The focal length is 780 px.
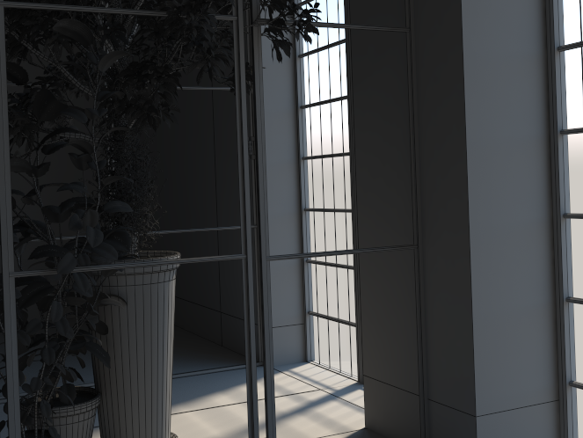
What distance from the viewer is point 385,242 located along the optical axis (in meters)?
4.42

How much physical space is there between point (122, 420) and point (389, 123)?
218 centimetres

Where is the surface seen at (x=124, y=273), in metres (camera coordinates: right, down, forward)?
(-0.89, 0.29, 4.11)

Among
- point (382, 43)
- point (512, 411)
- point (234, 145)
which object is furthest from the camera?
point (234, 145)

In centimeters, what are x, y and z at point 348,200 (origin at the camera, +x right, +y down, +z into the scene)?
(42, -14, 583)

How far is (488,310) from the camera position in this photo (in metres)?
3.86

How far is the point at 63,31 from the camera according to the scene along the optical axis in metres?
3.15

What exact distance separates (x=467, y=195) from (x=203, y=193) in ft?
13.2

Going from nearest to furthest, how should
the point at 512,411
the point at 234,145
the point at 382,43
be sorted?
the point at 512,411
the point at 382,43
the point at 234,145

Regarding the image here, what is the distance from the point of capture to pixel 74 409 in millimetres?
4036

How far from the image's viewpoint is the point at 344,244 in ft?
19.4

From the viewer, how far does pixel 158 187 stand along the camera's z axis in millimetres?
8671

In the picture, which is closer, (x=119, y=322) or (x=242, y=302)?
(x=119, y=322)

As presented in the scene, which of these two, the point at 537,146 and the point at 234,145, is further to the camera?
the point at 234,145

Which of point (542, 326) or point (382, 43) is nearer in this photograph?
point (542, 326)

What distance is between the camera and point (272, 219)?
20.8ft

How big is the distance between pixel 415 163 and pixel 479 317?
85 centimetres

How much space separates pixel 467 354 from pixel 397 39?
169 centimetres

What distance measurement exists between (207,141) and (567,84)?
400 centimetres

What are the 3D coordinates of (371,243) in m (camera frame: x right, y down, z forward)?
(0.46, 0.14, 4.55)

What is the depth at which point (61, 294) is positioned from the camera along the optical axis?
13.6 feet

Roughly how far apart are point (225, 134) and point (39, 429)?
3.55m

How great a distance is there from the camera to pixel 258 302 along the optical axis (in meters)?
6.40
